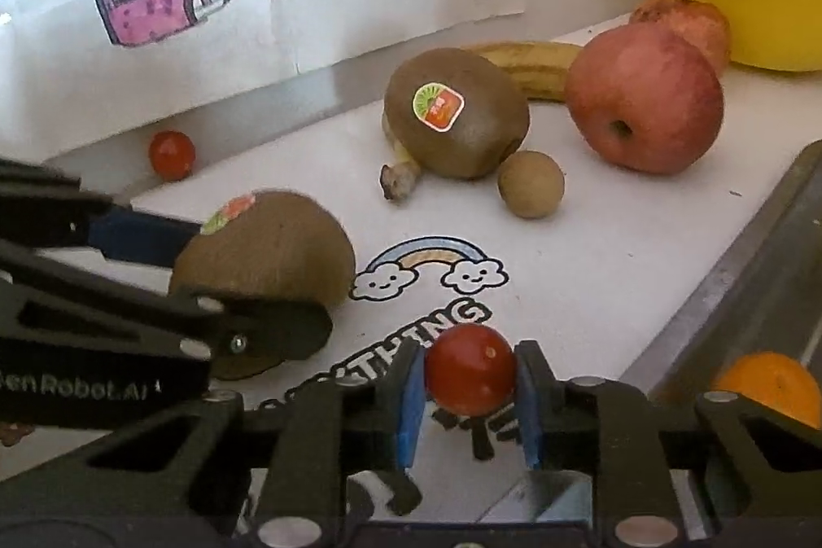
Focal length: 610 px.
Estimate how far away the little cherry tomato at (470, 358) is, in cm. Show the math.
Physical span ≈ 2.1 cm
Endpoints: (470, 323), (470, 418)
Span in pixels = 418 − 323 = 95 px
Distance from the camera = focal length × physical span / span in pixels = 610 × 2.1 / 95 = 13.5 cm
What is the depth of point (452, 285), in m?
0.221
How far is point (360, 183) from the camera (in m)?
0.280
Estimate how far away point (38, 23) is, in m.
0.218
